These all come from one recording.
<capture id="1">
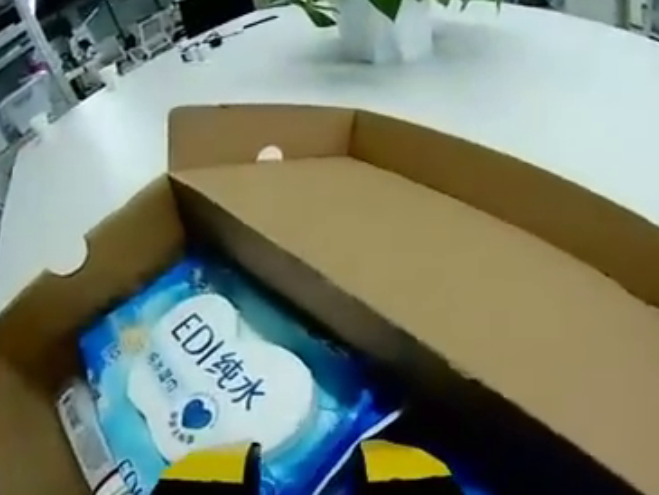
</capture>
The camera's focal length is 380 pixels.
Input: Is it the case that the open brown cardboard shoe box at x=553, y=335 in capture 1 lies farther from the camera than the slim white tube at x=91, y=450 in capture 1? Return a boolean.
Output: false
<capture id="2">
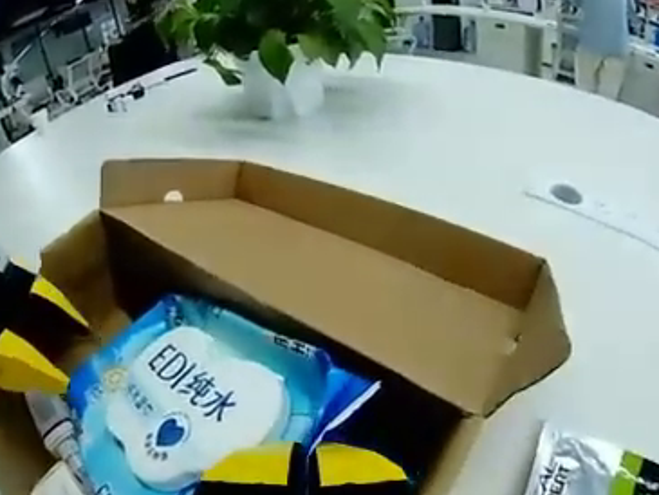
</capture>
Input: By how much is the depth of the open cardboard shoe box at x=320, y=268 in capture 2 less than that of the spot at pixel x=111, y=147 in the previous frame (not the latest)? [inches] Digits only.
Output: 13.2
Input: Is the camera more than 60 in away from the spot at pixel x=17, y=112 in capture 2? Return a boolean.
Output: true
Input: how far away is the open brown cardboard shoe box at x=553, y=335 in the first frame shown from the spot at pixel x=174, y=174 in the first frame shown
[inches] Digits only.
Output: 7.7
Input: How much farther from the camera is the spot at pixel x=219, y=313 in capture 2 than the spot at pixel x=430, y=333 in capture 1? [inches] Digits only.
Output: 3.5
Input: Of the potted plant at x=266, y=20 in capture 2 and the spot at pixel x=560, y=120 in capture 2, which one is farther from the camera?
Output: spot at pixel x=560, y=120 in capture 2
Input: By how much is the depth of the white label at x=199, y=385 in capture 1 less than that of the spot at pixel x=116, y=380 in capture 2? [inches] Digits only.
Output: 1.0
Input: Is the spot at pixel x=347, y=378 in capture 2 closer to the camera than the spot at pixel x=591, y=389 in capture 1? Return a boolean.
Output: false
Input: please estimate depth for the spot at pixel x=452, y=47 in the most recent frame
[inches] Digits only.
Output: 161.1
